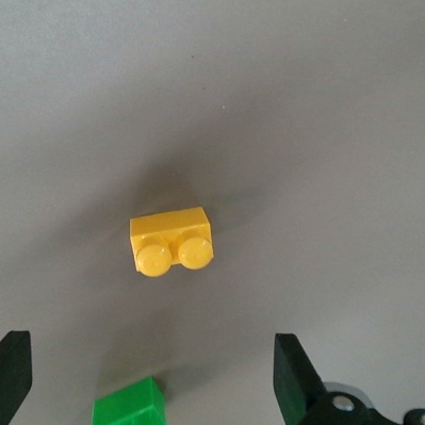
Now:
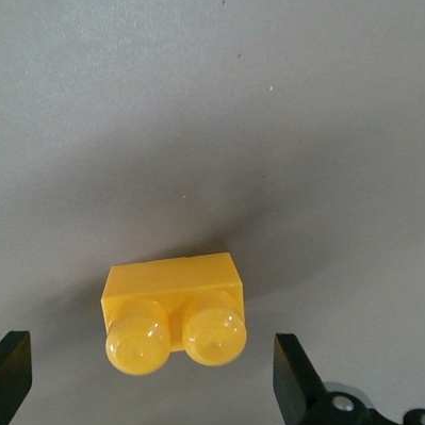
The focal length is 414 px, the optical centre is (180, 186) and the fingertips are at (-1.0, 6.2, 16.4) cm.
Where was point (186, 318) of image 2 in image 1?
[179, 244]
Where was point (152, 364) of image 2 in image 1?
[162, 270]
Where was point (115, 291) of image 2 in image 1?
[136, 232]
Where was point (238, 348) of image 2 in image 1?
[209, 258]
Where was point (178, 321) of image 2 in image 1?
[175, 246]
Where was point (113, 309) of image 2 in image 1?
[137, 242]
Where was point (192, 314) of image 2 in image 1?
[182, 242]
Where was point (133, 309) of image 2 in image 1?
[149, 241]
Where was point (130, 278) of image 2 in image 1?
[143, 225]
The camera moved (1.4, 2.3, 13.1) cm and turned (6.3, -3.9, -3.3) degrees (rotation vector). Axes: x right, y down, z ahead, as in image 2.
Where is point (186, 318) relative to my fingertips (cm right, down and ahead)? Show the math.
In image 1: (179, 244)
Lens distortion: small
Without the rotation = (179, 244) rotated by (-6.3, 3.9, 3.3) degrees = (203, 292)
Shift in y = 292 - 318 = -26 px
Pixels from centre = 292 - 186 = 106 px
Depth = (focal length · move down - pixels from centre · move ahead) / shift = (414 · 2.3 - 106 · 13.1) / (-26) = (952.2 - 1388.6) / (-26) = -436.4 / (-26) = 16.8 cm
Right of the camera = (x - centre x) · depth / focal length = (186 - 180) · 16.8 / 414 = 0.2 cm
Down from the camera = (y - centre y) · depth / focal length = (318 - 186) · 16.8 / 414 = 5.4 cm
Offset = (right, down, depth) - fingertips = (0.2, 5.4, 16.8) - (-1.0, 6.2, 16.4) = (1.2, -0.8, 0.4) cm
Would the fingertips close on that exact spot? yes
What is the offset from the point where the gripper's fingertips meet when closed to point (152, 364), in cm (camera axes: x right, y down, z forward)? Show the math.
In image 1: (162, 270)
Lens distortion: small
Without the rotation = (162, 270) rotated by (-6.3, 3.9, 3.3) degrees = (184, 318)
Shift in y = 318 - 364 = -46 px
Pixels from centre = 318 - 186 = 132 px
Depth = (focal length · move down - pixels from centre · move ahead) / shift = (414 · 2.3 - 132 · 13.1) / (-46) = (952.2 - 1729.2) / (-46) = -777 / (-46) = 16.9 cm
Right of the camera = (x - centre x) · depth / focal length = (152 - 180) · 16.9 / 414 = -1.1 cm
Down from the camera = (y - centre y) · depth / focal length = (364 - 186) · 16.9 / 414 = 7.3 cm
Offset = (right, down, depth) - fingertips = (-1.1, 7.3, 16.9) - (-1.0, 6.2, 16.4) = (-0.1, 1.1, 0.5) cm
Would the fingertips close on that exact spot? maybe
